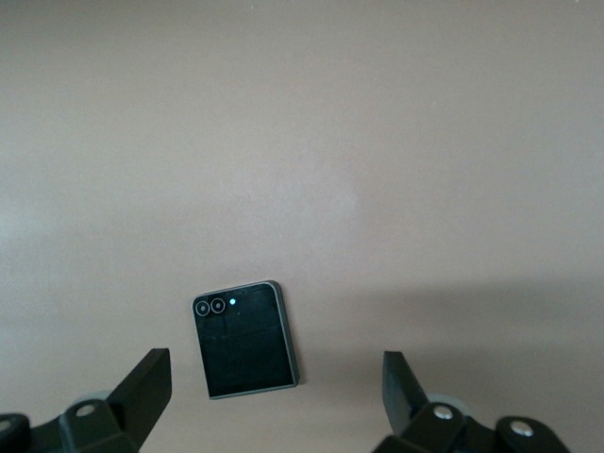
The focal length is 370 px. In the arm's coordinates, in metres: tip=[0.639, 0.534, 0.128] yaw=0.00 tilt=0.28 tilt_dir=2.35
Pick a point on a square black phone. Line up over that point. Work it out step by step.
Square black phone: pixel (248, 358)
Where the gripper would land: (322, 315)
Error right in the image ≈ -0.060 m
Error up in the image ≈ -0.034 m
Image right, in the arm's axes = (cos(yaw), sin(yaw)) = (cos(0.00), sin(0.00)) = (1.000, 0.000)
Image up, in the arm's axes = (-sin(yaw), cos(yaw)) = (0.000, 1.000)
Move = error right * image right + error up * image up = -0.060 * (1.000, 0.000) + (-0.034) * (0.000, 1.000) = (-0.060, -0.034) m
Target = tip + move = (0.639, 0.534) + (-0.060, -0.034) = (0.579, 0.500) m
Length of the move = sqrt((-0.060)^2 + (-0.034)^2) = 0.069 m
Lined up before the move (within 0.02 m)? 0.069 >= 0.02, so no
